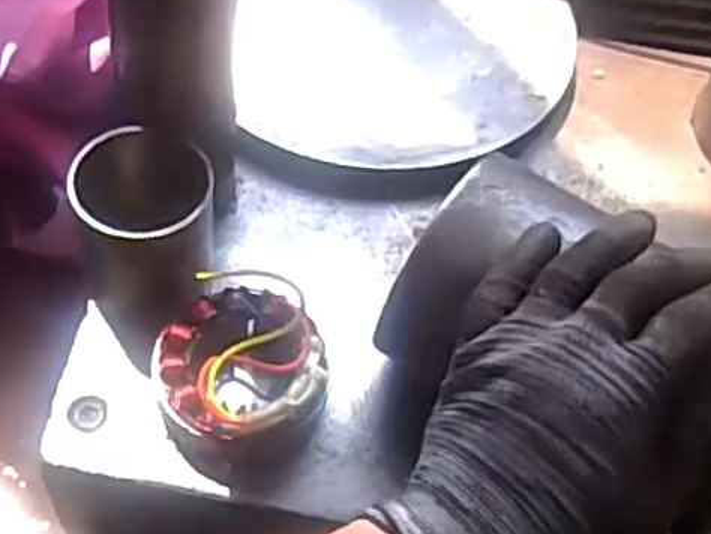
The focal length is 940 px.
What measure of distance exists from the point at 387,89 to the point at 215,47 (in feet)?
0.554

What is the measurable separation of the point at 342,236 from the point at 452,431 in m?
0.200

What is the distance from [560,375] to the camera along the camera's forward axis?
362 mm

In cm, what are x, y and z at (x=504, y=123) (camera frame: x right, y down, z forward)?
(8.9, -8.6, 59.7)

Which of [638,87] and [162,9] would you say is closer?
[162,9]

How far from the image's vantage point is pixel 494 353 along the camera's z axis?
0.388 meters

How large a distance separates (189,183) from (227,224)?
0.073m

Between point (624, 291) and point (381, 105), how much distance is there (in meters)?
0.261

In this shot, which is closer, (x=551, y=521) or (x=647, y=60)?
(x=551, y=521)

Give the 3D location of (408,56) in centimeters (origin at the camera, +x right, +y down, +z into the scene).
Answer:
(3.2, -13.4, 62.4)

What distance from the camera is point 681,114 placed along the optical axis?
0.649m

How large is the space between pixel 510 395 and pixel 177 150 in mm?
214

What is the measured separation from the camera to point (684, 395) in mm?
370

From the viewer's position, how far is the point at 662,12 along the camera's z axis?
30.87 inches

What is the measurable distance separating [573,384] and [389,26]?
13.77 inches

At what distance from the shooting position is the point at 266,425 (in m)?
0.432

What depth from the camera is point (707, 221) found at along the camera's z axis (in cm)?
59.3

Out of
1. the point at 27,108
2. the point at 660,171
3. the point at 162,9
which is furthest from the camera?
the point at 27,108

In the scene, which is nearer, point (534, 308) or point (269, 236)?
point (534, 308)

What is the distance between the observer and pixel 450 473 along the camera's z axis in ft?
1.223

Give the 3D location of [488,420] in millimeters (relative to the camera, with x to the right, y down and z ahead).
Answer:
(51, 60, 371)

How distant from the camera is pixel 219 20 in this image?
0.457m

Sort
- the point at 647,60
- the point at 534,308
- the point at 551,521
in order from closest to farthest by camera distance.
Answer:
the point at 551,521 → the point at 534,308 → the point at 647,60
